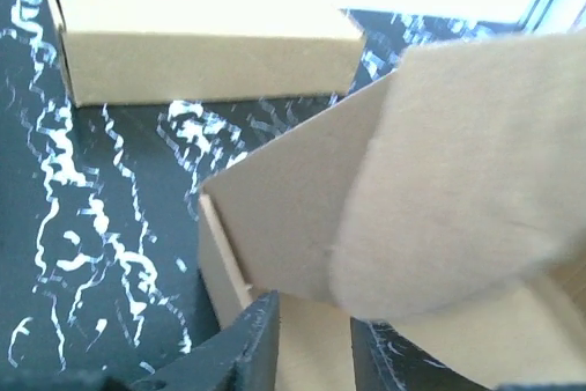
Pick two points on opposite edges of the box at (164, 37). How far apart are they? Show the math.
True span ≈ 25.5 cm
Endpoints: (58, 37), (363, 37)
Span in the image = 363 − 58 = 305 px
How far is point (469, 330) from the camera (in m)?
0.304
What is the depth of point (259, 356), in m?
0.092
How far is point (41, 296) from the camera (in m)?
0.248
